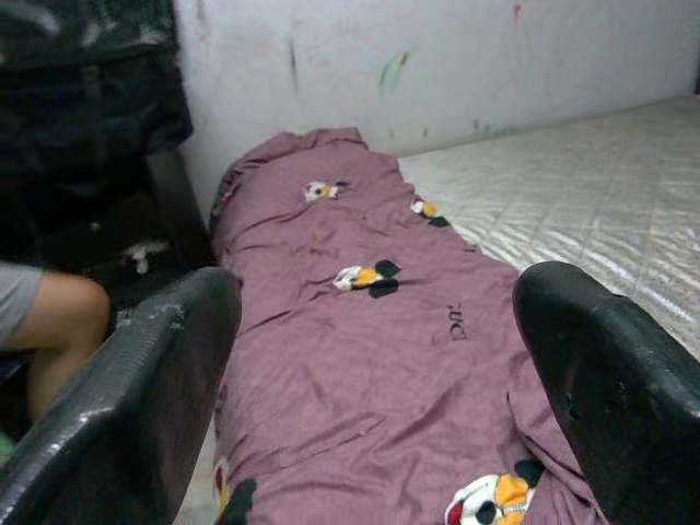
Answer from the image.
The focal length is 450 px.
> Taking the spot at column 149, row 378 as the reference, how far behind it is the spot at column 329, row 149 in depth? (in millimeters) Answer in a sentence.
Relative to the spot at column 149, row 378, the spot at column 329, row 149 is further back by 1214 millimetres.
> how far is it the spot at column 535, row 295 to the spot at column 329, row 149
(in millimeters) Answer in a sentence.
In the real scene, the spot at column 535, row 295 and the spot at column 329, row 149 are separated by 1234 millimetres, point to point.
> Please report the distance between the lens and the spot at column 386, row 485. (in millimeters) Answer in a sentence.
The depth of the spot at column 386, row 485 is 452 millimetres.
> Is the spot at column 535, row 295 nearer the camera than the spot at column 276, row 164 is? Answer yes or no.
yes
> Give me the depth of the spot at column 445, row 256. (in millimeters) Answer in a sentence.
The z-distance from the camera to the spot at column 445, row 256 is 793 millimetres.
